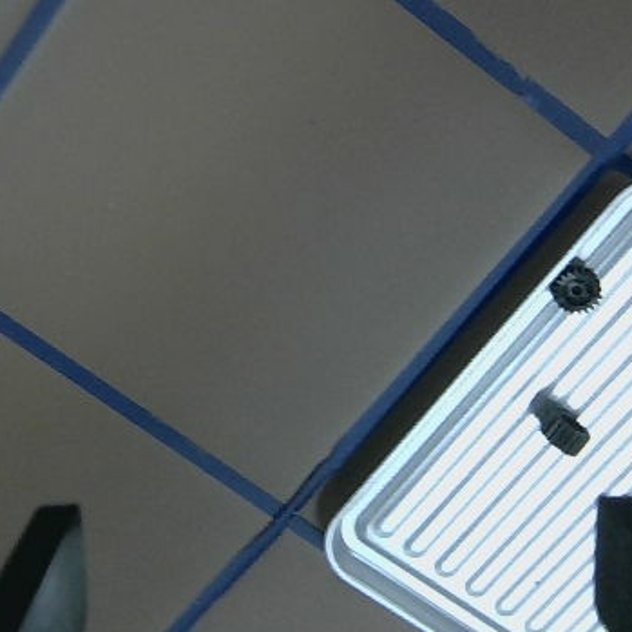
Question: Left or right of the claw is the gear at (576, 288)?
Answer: Right.

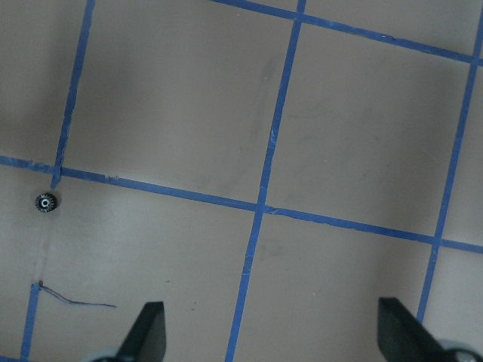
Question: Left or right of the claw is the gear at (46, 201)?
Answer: Left.

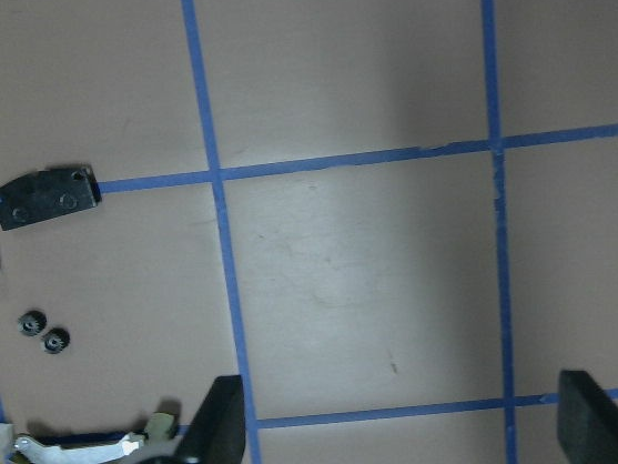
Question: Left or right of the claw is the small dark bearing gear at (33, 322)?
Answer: Left.

